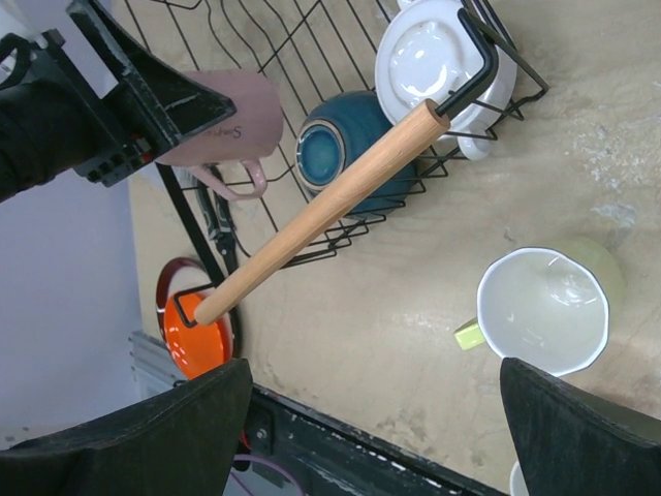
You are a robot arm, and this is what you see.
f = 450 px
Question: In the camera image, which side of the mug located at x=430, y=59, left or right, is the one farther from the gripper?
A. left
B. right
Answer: B

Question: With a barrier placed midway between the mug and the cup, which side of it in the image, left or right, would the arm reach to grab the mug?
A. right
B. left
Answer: B

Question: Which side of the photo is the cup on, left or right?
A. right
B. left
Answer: A

